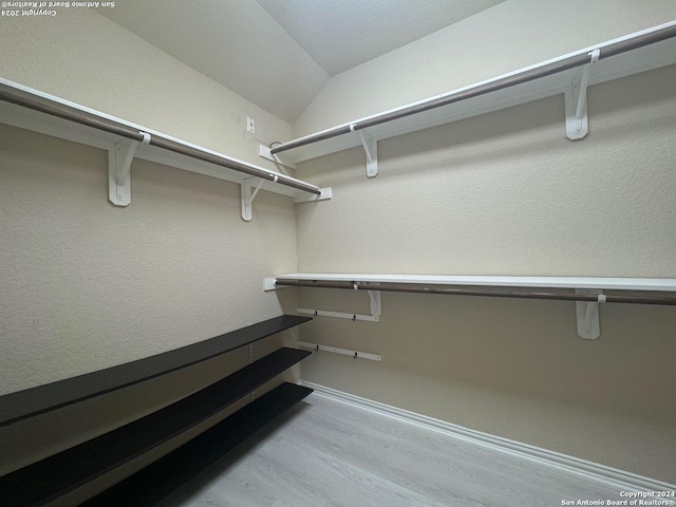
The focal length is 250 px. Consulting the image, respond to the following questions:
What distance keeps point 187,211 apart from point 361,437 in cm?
154

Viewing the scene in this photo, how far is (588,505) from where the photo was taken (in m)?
0.98

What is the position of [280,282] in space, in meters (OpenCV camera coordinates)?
(-0.40, 0.20, 1.73)

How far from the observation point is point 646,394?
1027mm

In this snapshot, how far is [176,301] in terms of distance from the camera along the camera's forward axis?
48.7 inches

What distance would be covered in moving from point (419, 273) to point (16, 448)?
1.76 meters

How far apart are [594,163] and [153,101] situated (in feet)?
6.76

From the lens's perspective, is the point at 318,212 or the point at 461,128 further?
the point at 318,212

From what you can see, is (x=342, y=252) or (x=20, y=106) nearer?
(x=20, y=106)

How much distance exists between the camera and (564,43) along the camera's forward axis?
115 centimetres

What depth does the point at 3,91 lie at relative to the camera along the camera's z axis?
2.19 ft

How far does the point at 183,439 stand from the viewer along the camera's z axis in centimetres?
126

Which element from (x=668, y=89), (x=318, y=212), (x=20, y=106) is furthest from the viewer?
(x=318, y=212)

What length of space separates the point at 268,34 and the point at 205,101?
0.52m

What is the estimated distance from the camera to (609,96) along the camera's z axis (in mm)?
1066

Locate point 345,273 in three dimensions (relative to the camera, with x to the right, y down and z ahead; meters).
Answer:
(0.06, 0.14, 1.73)

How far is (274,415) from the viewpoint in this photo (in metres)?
1.42

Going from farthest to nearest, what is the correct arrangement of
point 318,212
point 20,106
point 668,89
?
point 318,212 → point 668,89 → point 20,106

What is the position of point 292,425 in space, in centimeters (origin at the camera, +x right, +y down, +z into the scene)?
(-27, 102, 147)

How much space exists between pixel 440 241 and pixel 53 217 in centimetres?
171

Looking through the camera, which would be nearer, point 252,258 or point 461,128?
point 461,128

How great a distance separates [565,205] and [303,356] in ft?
5.39

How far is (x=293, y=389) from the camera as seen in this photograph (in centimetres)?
171
